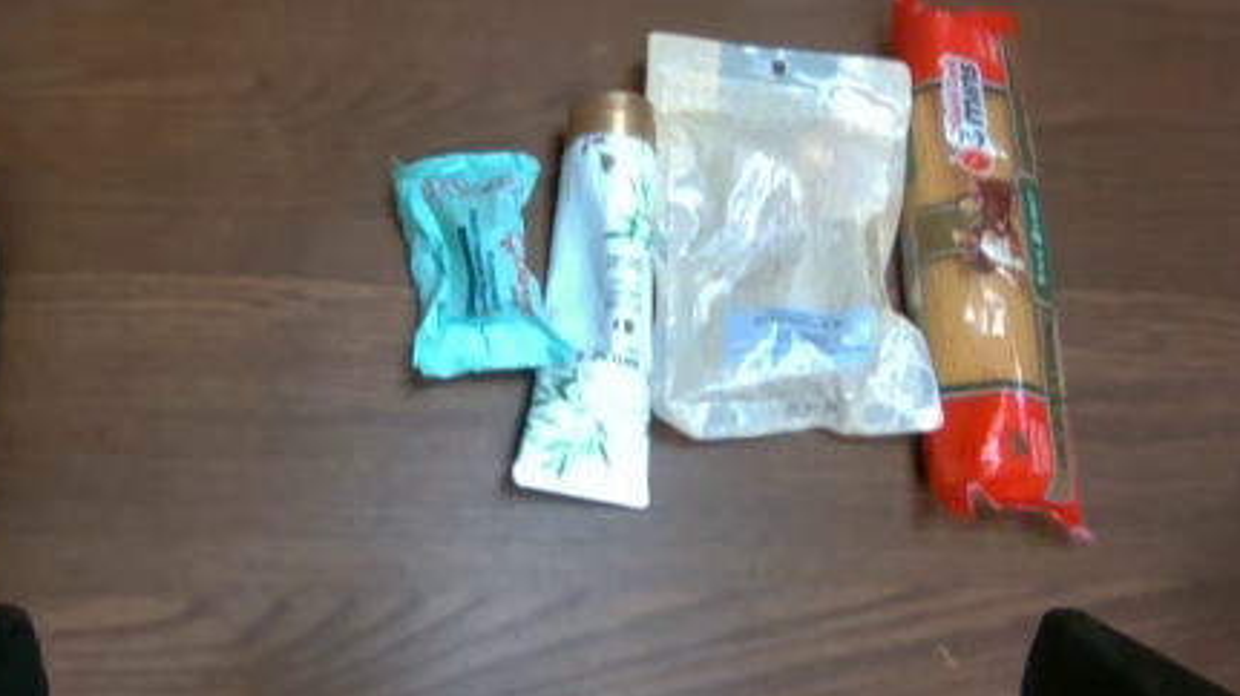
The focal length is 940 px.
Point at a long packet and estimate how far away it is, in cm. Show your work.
Location: (979, 260)
Edges: (908, 278), (1047, 258)
Size in pixels = sqrt((1047 - 908)^2 + (278 - 258)^2) = 140 px
Physical size ≈ 7.4 cm
Distance from the camera = focal length * physical size / size in pixels = 940 * 7.4 / 140 = 49.7 cm
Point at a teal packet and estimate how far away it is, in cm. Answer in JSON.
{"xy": [461, 194], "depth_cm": 48.4}
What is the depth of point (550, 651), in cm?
44.8
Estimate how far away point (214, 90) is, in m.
0.521
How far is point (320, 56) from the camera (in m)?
0.535
